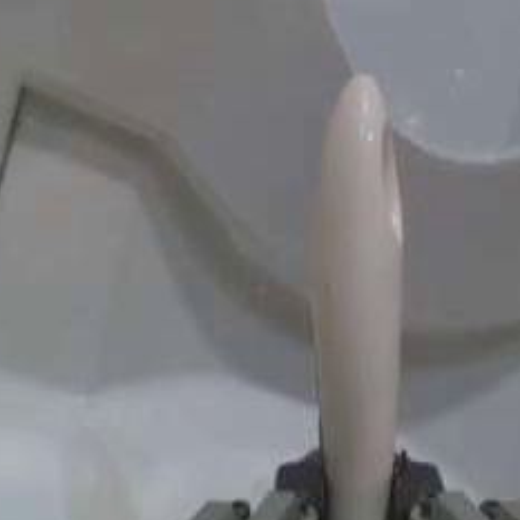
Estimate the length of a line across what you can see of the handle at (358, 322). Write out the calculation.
Physical size ≈ 2.0 cm
Edges: (313, 322), (400, 322)
Size in pixels = 400 - 313 = 87 px
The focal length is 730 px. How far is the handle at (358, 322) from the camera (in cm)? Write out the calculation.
Distance = focal length × physical size / size in pixels = 730 × 2.0 / 87 = 16.8 cm
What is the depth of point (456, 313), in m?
0.321
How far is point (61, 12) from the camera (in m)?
0.252
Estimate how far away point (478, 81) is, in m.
0.395
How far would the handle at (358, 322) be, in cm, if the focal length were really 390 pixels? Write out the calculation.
Distance = focal length × physical size / size in pixels = 390 × 2.0 / 87 = 9.0 cm
